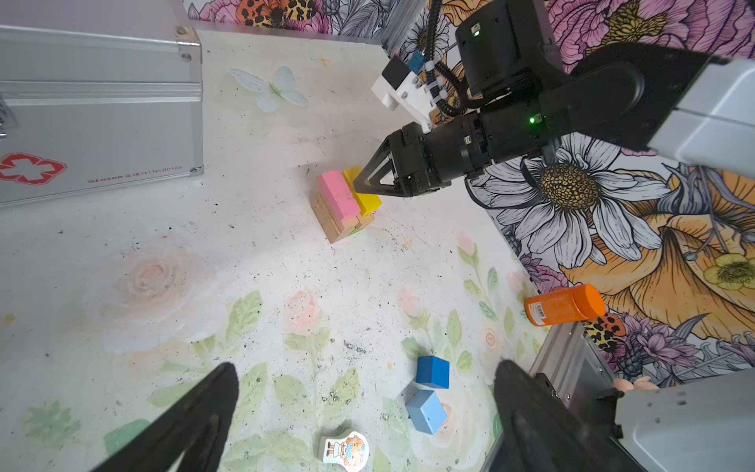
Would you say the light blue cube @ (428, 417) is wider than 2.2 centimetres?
Yes.

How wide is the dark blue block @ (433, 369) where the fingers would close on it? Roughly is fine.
The dark blue block @ (433, 369): about 4 centimetres.

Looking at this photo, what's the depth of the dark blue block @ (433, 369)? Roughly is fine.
It's about 33 centimetres away.

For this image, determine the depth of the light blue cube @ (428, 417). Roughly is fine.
Somewhere near 31 centimetres.

